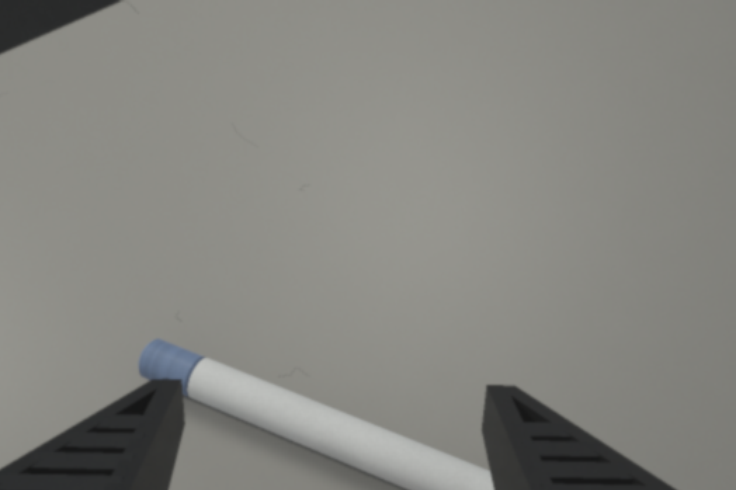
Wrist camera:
[request] Which is nearer the fingertip pads, pixel column 167, row 332 or the pen?
Options: pixel column 167, row 332 | the pen
[reply] the pen
[request] L/R offset to pixel column 698, row 325 from the tips?
Options: 0.08 m left | 0.08 m right
[reply] 0.08 m right
[request] How far back from the lens is pixel column 698, row 325?
Options: 0.08 m | 0.04 m | 0.02 m | 0.17 m
[reply] 0.17 m
